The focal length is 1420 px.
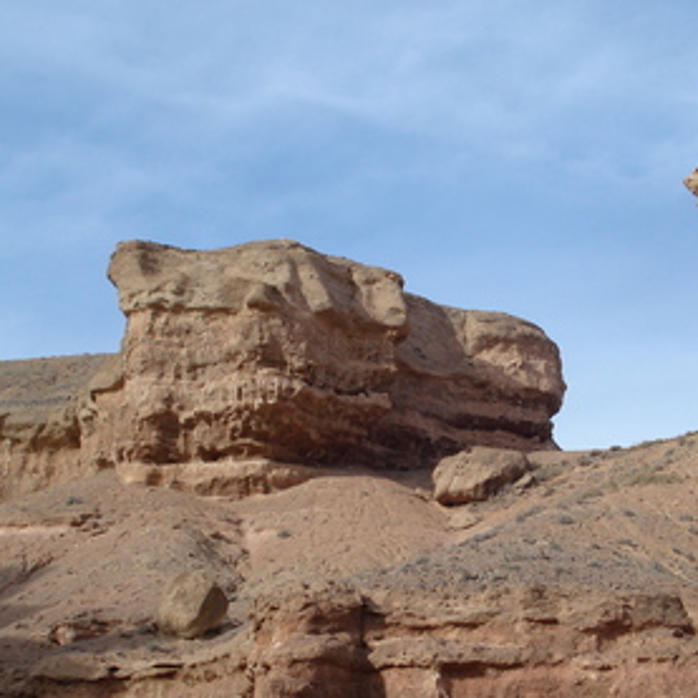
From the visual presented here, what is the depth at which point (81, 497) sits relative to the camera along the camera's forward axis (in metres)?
36.6

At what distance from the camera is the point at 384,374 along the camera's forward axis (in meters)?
42.0

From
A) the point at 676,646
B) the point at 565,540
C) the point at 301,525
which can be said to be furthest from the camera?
the point at 301,525

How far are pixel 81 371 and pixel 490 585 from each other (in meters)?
42.9

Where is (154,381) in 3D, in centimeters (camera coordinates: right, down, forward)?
(-522, 91, 3915)

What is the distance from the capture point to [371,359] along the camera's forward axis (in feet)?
138

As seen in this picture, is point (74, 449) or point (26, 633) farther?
point (74, 449)

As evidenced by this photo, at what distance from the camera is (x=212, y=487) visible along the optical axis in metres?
37.8

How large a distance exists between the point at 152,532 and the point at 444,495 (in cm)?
815

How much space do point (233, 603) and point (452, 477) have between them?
36.0ft

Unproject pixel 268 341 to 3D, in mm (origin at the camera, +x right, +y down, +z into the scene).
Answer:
(-2177, -189, 39211)

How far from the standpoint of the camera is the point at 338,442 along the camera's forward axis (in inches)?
1591

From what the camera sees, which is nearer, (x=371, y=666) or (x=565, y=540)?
(x=371, y=666)

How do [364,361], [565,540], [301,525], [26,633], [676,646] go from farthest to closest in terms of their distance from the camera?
[364,361], [301,525], [26,633], [565,540], [676,646]

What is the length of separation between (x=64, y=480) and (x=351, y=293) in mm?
10361

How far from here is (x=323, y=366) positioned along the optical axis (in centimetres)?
4029

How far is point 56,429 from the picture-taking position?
146 ft

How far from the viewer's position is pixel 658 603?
17923 mm

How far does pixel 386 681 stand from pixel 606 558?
4.93m

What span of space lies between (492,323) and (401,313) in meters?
7.09

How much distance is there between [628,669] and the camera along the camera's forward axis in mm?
17382

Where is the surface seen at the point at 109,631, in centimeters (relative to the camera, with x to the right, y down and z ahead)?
(-449, 531, 2694)

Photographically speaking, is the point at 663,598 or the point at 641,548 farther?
the point at 641,548
